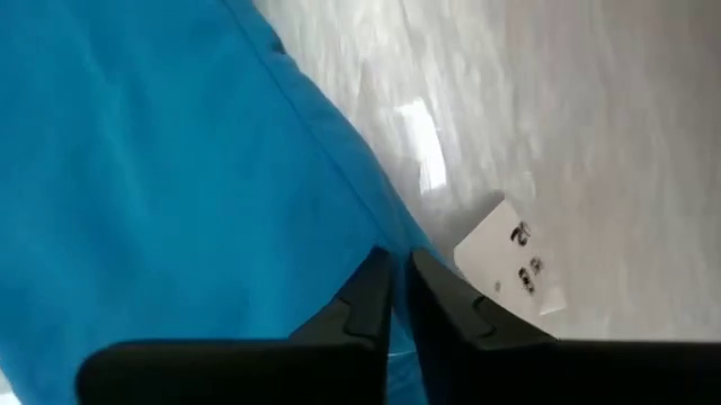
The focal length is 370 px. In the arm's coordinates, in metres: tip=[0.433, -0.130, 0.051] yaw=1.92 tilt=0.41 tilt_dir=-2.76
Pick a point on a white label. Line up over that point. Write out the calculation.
White label: pixel (513, 264)
Where the gripper would land: (390, 255)
Error right in the picture ~ 0.046 m
Error up in the picture ~ -0.003 m
Picture right, in the arm's axes = (cos(yaw), sin(yaw)) = (cos(1.92), sin(1.92)) = (-0.342, 0.940)
Picture up, in the arm's axes = (-sin(yaw), cos(yaw)) = (-0.940, -0.342)
Move = error right * picture right + error up * picture up = 0.046 * (-0.342, 0.940) + (-0.003) * (-0.940, -0.342) = (-0.013, 0.044) m
Target = tip + move = (0.433, -0.130) + (-0.013, 0.044) = (0.420, -0.086) m
Length of the move = sqrt((-0.013)**2 + 0.044**2) = 0.046 m
Lined up already (within 0.02 m)? 0.046 >= 0.02, so no
